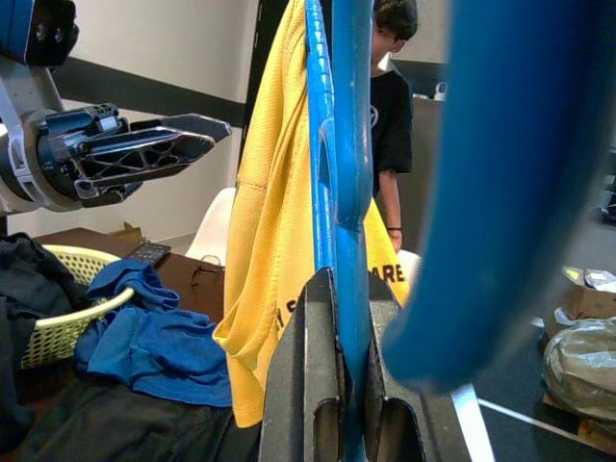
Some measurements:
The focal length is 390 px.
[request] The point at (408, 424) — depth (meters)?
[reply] 0.064 m from the camera.
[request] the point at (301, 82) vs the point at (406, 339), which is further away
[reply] That would be the point at (301, 82).
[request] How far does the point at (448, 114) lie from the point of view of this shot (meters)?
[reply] Its depth is about 0.049 m.
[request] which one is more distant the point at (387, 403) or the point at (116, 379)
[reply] The point at (116, 379) is the farther one.
